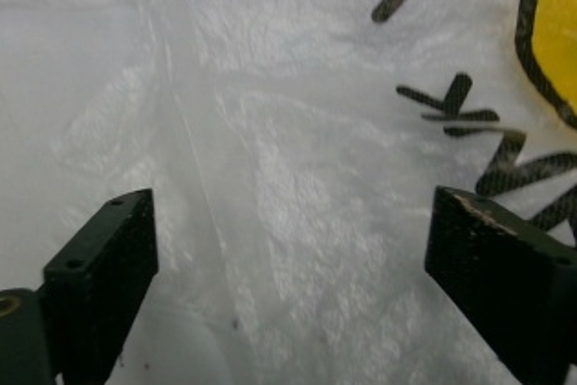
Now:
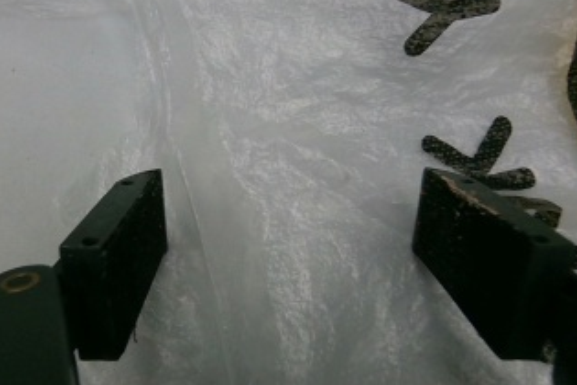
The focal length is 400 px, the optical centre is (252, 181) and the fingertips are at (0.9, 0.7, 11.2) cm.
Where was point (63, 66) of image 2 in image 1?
[81, 45]
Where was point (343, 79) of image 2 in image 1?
[321, 44]
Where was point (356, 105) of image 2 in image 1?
[334, 67]
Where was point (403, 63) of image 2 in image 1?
[372, 29]
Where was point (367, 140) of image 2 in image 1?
[347, 95]
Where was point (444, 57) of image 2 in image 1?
[406, 24]
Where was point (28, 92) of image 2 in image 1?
[51, 68]
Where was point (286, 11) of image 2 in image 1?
out of view
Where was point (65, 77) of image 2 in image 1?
[83, 54]
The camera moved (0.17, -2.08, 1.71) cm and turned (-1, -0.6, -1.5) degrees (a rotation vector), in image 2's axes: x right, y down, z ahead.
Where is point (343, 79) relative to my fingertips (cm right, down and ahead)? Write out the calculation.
In image 1: (321, 44)
Lens distortion: small
Without the rotation = (321, 44) rotated by (1, 0.6, 1.5) degrees = (329, 38)
Shift in y = 38 - 79 = -41 px
Pixels from centre = 38 - 181 = -143 px
Depth = (focal length * move down - pixels from centre * move ahead) / shift = (400 * (-2.08) - (-143) * 1.71) / (-41) = (-832 - (-244.53)) / (-41) = -587.47 / (-41) = 14.3 cm
Right of the camera = (x - centre x) * depth / focal length = (343 - 252) * 14.3 / 400 = 3.3 cm
Down from the camera = (y - centre y) * depth / focal length = (79 - 181) * 14.3 / 400 = -3.6 cm
Offset = (right, down, depth) - fingertips = (3.3, -3.6, 14.3) - (0.9, 0.7, 11.2) = (2.4, -4.3, 3.1) cm
Is that point where the fingertips would close? no
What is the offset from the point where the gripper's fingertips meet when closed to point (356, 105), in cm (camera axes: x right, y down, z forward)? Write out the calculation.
In image 1: (334, 67)
Lens distortion: small
Without the rotation = (334, 67) rotated by (1, 0.6, 1.5) degrees = (342, 61)
Shift in y = 61 - 105 = -44 px
Pixels from centre = 61 - 181 = -120 px
Depth = (focal length * move down - pixels from centre * move ahead) / shift = (400 * (-2.08) - (-120) * 1.71) / (-44) = (-832 - (-205.2)) / (-44) = -626.8 / (-44) = 14.2 cm
Right of the camera = (x - centre x) * depth / focal length = (356 - 252) * 14.2 / 400 = 3.7 cm
Down from the camera = (y - centre y) * depth / focal length = (105 - 181) * 14.2 / 400 = -2.7 cm
Offset = (right, down, depth) - fingertips = (3.7, -2.7, 14.2) - (0.9, 0.7, 11.2) = (2.8, -3.4, 3.0) cm
Is that point where the fingertips would close? no
